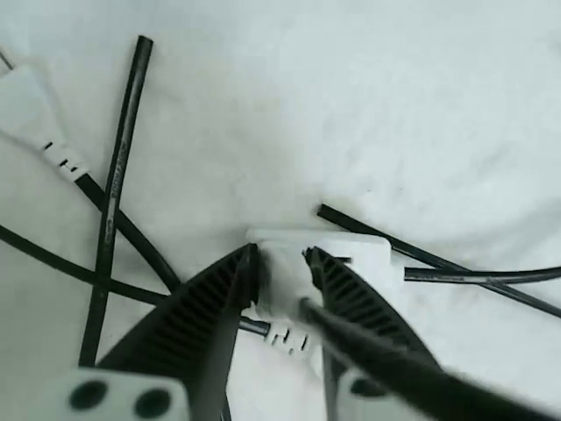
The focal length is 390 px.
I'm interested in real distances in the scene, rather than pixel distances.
straight-line distance the spot at column 372, row 74 to the spot at column 178, row 116: 0.08 m
real distance the spot at column 60, row 287 to the spot at column 151, row 139: 0.06 m
the spot at column 372, row 74 range from camera: 0.15 m
viewer distance to the spot at column 147, row 155: 0.14 m
the spot at column 60, row 287 z distance from camera: 0.14 m
the spot at column 117, row 89 depth from viewpoint: 0.14 m
measured distance the spot at column 117, row 89 to the spot at column 153, row 134: 0.02 m
